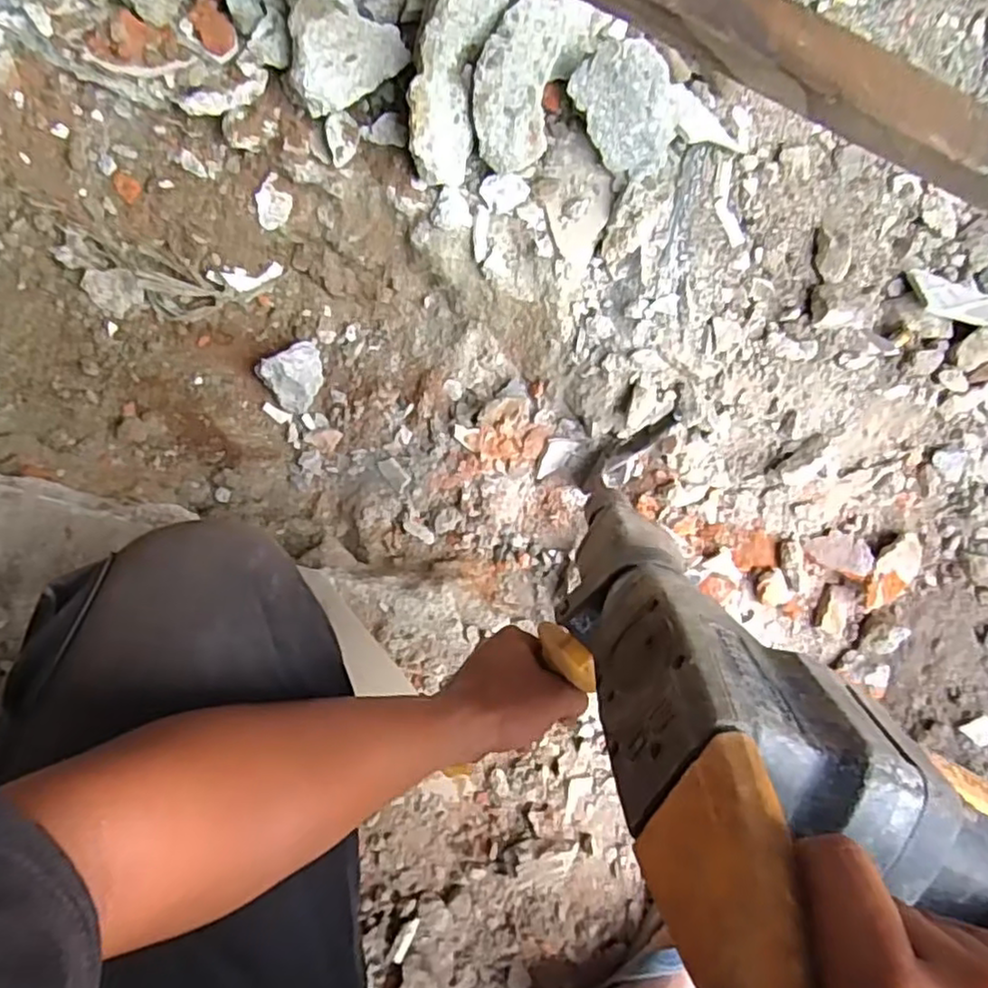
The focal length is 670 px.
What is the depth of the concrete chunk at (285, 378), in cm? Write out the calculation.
Endpoints: (258, 378), (318, 348)
Actual size ≈ 7.4 cm
Size in pixels = √((318 − 258)² + (378 − 348)²) = 67 px
Distance = focal length × actual size ÷ size in pixels = 670 × 7.4 ÷ 67 = 74.0 cm
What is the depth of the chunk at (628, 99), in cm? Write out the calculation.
Endpoints: (634, 38), (635, 179)
Actual size ≈ 12.8 cm
Size in pixels = √((635 − 634)² + (179 − 38)²) = 141 px
Distance = focal length × actual size ÷ size in pixels = 670 × 12.8 ÷ 141 = 60.8 cm
